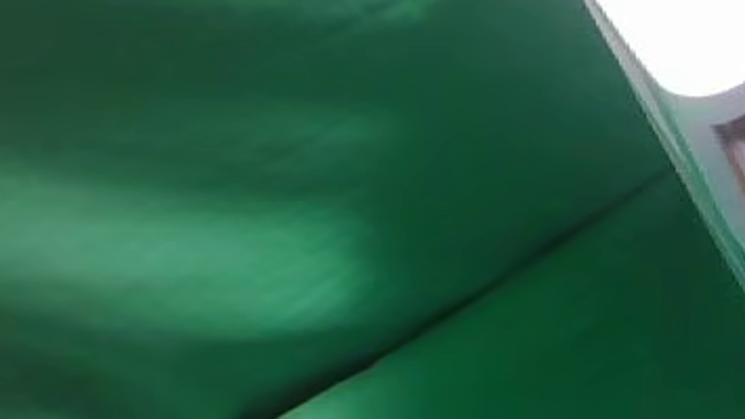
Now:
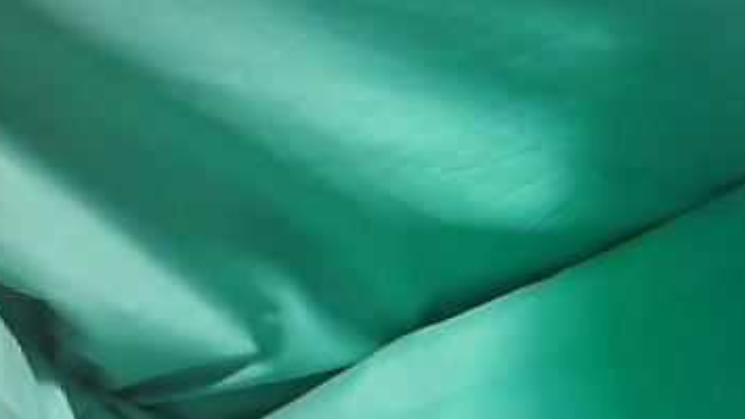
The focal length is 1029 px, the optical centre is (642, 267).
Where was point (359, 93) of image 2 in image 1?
[98, 231]
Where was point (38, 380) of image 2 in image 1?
out of view
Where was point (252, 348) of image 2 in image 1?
out of view
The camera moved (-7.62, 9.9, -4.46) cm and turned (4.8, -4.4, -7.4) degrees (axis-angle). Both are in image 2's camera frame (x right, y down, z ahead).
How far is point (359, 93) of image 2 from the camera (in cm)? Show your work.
Same point in image 1: (98, 231)
Lens distortion: small
Corrected for the turn = (98, 231) rotated by (-4.8, 4.4, 7.4) degrees = (199, 255)
Shift in y = 255 - 93 = 162 px
Pixels from centre = 255 - 267 = -12 px
Depth = (focal length · move down - pixels from centre · move ahead) / shift = (1029 · 9.9 - (-12) · (-4.46)) / 162 = (10187.1 - 53.52) / 162 = 10133.58 / 162 = 62.6 cm
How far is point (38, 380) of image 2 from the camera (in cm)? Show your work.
Same point in image 1: out of view, so can't triangulate
Depth by eye ≈ 68.8 cm
